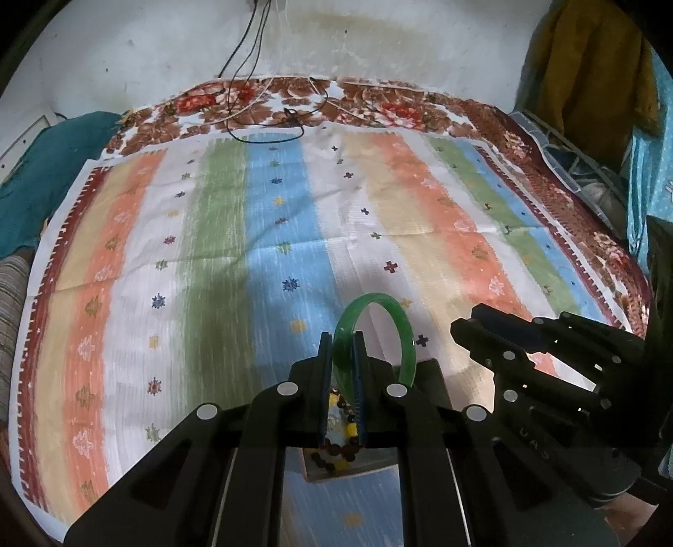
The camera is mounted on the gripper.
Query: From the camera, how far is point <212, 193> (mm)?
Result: 414 millimeters
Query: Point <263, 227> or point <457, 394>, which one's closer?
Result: point <457, 394>
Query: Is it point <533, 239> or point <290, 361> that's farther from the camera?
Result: point <533, 239>
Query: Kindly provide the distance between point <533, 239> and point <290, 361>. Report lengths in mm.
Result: 586 millimeters
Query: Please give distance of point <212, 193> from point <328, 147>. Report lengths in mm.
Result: 283 millimeters
